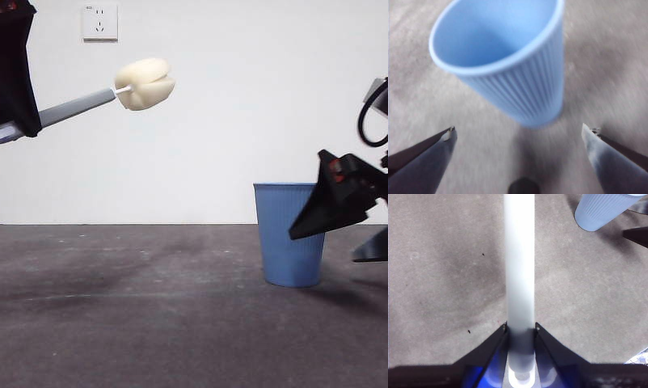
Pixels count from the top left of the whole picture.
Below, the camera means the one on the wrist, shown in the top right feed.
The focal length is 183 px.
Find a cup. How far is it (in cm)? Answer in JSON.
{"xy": [510, 68], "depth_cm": 8.0}
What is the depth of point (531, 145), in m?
0.171
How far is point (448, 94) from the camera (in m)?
0.238
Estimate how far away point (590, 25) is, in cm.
22.4
